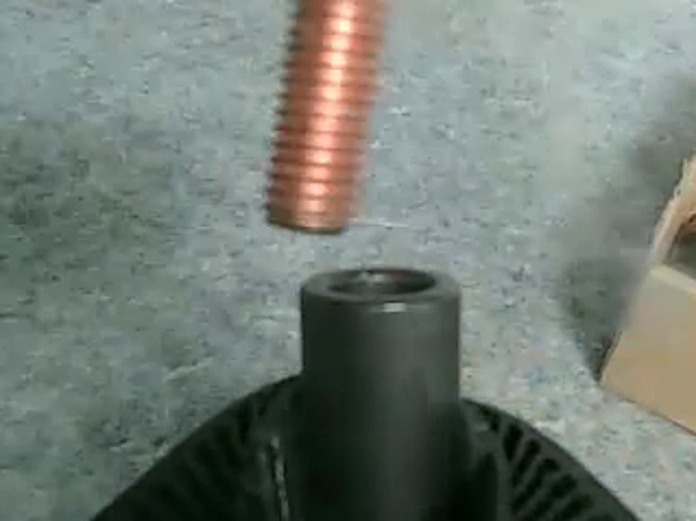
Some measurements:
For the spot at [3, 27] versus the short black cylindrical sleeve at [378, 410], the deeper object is the spot at [3, 27].
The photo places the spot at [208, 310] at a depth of 294 mm.
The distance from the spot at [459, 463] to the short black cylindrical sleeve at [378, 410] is 14 mm.
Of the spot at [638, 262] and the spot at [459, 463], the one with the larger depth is the spot at [638, 262].
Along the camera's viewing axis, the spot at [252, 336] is 289 mm out.
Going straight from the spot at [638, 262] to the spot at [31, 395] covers 196 mm.
